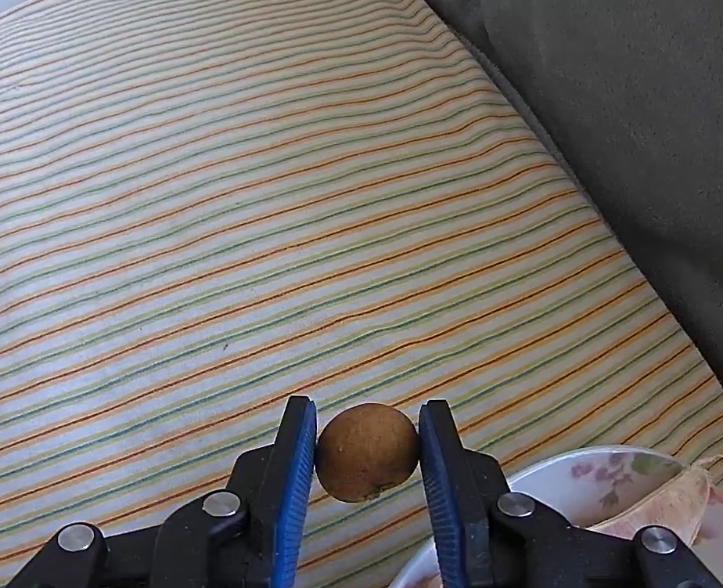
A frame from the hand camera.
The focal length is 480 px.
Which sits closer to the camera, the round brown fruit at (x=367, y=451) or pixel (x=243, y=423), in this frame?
the round brown fruit at (x=367, y=451)
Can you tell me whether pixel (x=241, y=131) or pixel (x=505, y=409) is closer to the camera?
pixel (x=505, y=409)
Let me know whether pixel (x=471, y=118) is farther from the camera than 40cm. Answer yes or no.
no
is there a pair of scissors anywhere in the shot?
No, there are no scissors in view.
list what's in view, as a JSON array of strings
["round brown fruit", "white floral dish", "pale pinkish item in the dish", "striped cloth", "dark grey fabric", "gripper jaws"]
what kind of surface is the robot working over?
It's a light cloth with orange, green and yellow stripes.
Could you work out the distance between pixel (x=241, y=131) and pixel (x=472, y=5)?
17.1cm
